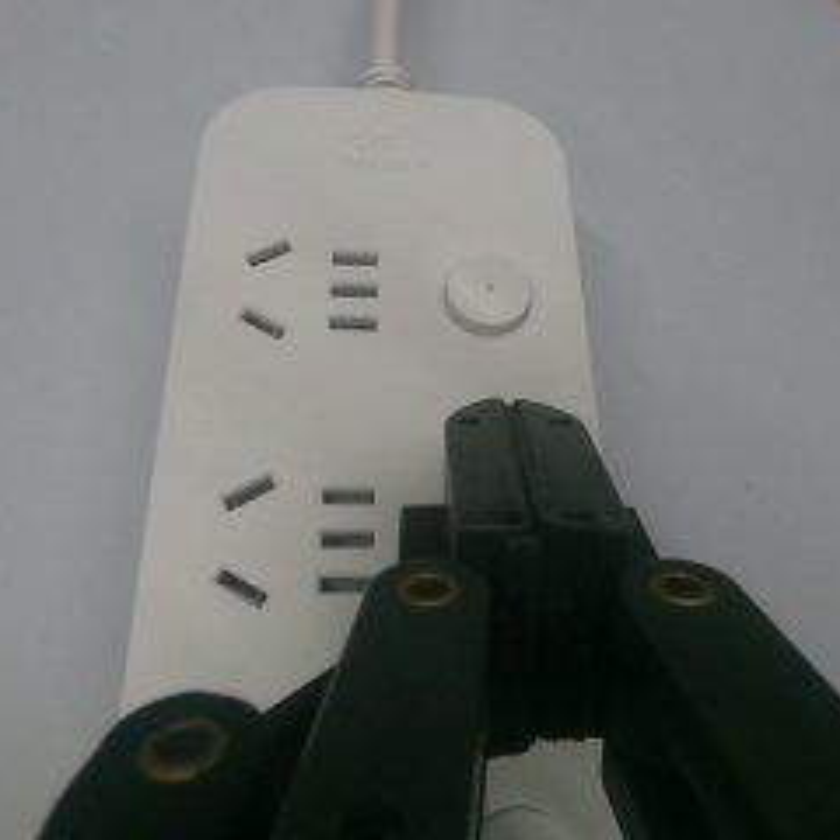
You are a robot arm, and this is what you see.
**If the column index for the round button at pixel (488, 295) were accidentally copied from the white power strip, would it be too small or too large, with columns numbered left to right?**
Too small

**If I put my fingers on the left side of the round button at pixel (488, 295), from the camera's view, are they between the round button at pixel (488, 295) and the white power strip?**
Yes

